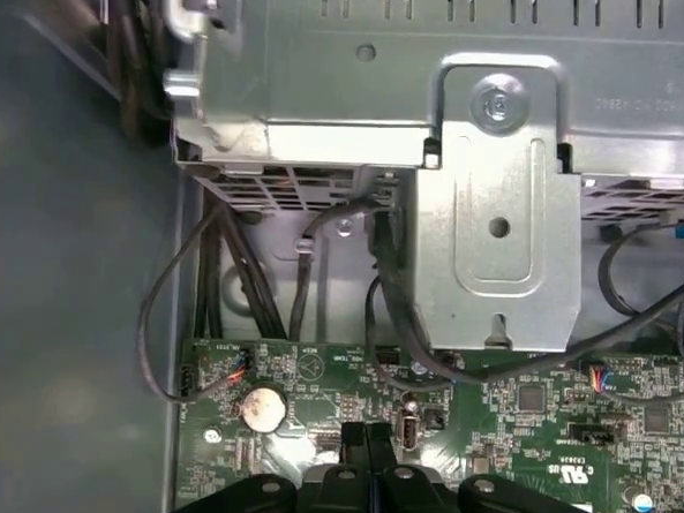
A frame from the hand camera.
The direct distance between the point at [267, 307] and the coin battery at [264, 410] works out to 5 cm.
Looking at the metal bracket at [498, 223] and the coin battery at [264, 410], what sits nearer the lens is the metal bracket.
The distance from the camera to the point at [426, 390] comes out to 21 cm.
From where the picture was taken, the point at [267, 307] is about 22 cm away.
